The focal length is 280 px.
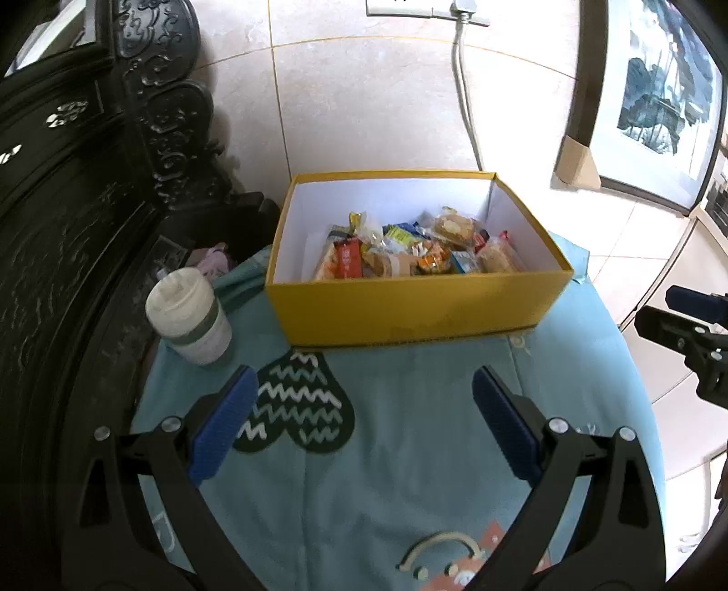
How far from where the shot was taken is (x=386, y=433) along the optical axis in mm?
259

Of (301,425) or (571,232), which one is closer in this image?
(301,425)

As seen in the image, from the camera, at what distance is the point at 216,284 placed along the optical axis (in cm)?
33.6

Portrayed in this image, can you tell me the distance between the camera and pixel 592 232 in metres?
0.493

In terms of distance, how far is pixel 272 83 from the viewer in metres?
0.299

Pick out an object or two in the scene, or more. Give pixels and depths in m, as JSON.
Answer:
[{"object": "light teal cloth", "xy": [409, 409], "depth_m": 0.276}, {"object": "white lidded plastic cup", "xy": [189, 315], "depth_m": 0.237}]

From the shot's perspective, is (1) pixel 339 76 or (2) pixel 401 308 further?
(1) pixel 339 76

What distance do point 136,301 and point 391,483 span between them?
0.369m

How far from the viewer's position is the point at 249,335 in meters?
0.340

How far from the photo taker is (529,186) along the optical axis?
1.393ft

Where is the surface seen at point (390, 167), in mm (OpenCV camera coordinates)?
(42, -192, 413)

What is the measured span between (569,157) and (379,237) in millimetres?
373

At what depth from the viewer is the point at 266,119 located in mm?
340

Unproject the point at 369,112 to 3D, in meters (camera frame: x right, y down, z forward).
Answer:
(0.009, -0.253, 0.344)

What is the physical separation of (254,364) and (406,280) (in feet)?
0.693

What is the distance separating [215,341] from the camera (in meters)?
0.278

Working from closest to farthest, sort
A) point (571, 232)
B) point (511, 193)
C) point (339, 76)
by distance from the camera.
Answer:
point (339, 76), point (511, 193), point (571, 232)

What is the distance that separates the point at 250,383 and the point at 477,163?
45.1 centimetres
